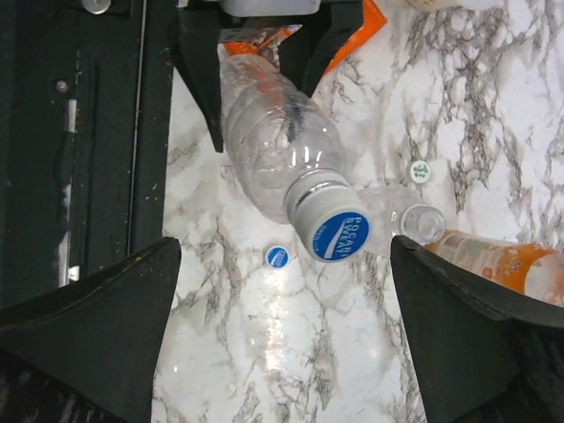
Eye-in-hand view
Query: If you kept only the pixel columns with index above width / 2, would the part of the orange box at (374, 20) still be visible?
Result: Yes.
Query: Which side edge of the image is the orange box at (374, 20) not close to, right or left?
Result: Left.
